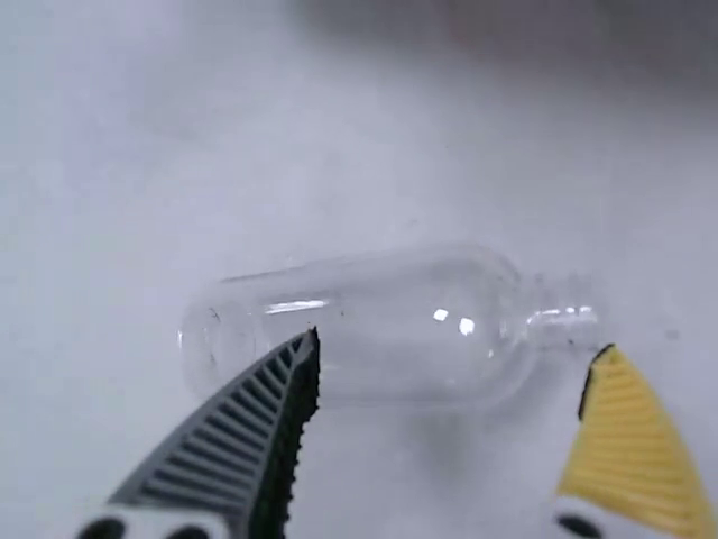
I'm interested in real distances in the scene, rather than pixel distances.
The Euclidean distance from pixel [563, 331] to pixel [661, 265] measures 3.1 cm.
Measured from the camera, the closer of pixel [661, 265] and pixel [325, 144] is pixel [661, 265].
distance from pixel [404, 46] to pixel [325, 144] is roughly 3.6 cm
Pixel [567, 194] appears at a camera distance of 13.2 cm.
